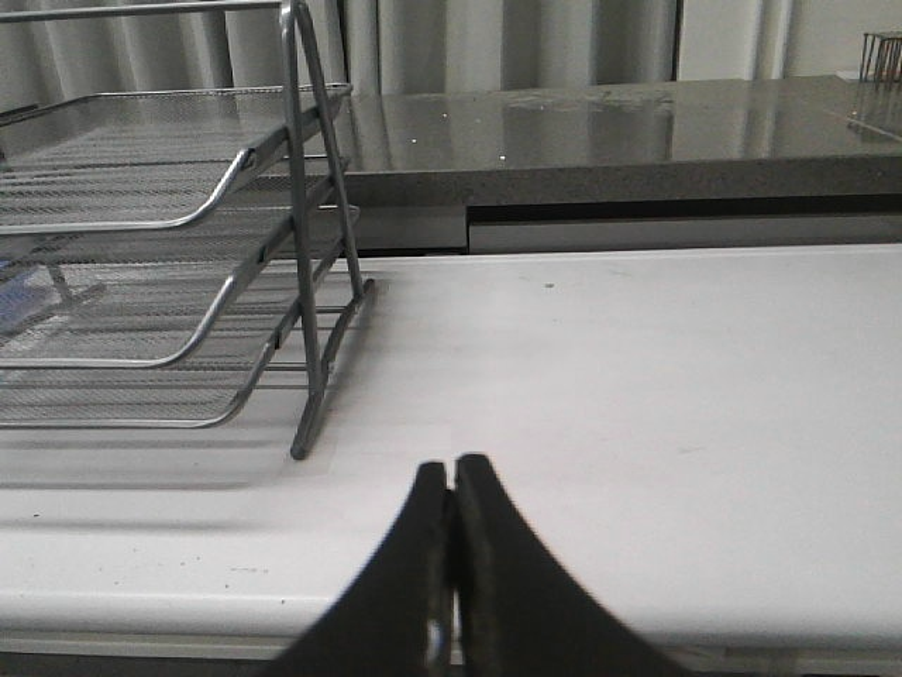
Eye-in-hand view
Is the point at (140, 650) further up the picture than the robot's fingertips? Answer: no
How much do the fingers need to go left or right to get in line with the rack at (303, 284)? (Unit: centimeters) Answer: left by 10.2
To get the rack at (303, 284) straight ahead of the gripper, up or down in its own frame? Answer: down
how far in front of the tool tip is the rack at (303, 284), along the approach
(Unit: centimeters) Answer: 34.7
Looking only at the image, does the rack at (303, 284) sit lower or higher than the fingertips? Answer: higher
